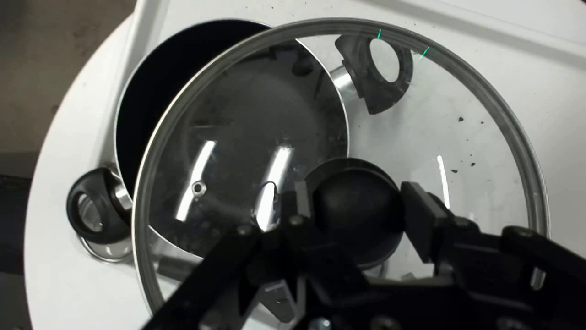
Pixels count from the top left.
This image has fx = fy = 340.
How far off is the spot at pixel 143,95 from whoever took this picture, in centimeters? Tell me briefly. 37.4 cm or so.
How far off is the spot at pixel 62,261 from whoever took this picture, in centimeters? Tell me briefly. 50.6 cm or so.
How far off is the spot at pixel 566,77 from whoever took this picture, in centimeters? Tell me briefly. 39.2 cm or so.
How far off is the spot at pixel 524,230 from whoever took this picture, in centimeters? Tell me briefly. 12.0 cm or so.
